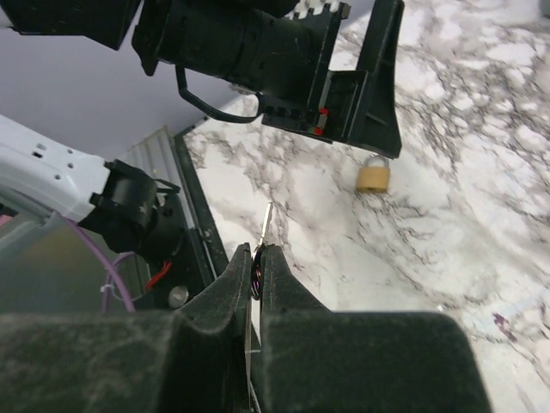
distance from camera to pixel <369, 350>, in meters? Depth: 0.031 meters.
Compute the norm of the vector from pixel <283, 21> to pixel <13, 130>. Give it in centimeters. They're about 27.2 centimeters apart.
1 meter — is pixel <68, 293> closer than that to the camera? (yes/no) yes
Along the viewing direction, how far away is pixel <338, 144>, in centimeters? About 46.7 centimeters from the camera.
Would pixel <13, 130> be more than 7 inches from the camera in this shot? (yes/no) yes
